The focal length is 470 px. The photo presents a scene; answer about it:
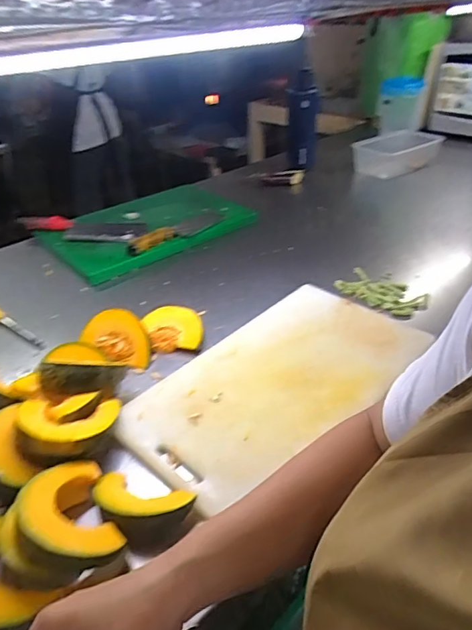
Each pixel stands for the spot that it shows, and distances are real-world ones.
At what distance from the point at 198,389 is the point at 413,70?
173.1 centimetres

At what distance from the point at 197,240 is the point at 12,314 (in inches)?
16.55

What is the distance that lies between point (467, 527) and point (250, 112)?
9.158 ft

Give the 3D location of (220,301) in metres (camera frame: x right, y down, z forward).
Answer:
(-0.029, -0.025, 0.880)

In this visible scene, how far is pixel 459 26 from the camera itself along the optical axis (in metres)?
1.749

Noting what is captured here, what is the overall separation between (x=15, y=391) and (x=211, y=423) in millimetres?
250

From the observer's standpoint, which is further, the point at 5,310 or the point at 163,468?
the point at 5,310

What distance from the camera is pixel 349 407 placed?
614 mm

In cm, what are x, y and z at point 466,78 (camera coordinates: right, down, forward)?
(85.9, -88.0, 172.4)

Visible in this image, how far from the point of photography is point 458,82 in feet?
5.725

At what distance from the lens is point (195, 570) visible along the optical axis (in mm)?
297

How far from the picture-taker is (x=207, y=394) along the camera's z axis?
2.127 ft

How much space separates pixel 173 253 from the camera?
104.5cm

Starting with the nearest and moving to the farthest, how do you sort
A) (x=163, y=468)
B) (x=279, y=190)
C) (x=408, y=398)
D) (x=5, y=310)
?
(x=408, y=398), (x=163, y=468), (x=5, y=310), (x=279, y=190)

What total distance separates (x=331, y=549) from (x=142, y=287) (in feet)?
2.381

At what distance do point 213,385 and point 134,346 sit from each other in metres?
0.156

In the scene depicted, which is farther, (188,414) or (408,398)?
(188,414)

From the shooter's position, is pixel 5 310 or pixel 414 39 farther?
pixel 414 39

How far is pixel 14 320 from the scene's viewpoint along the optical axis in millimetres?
844

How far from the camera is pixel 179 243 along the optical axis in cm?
105.8

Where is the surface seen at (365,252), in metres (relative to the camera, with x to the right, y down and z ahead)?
(0.301, -0.145, 1.082)

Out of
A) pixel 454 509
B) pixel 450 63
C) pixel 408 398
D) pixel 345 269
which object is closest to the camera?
pixel 454 509

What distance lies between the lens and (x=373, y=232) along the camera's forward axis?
3.930 ft
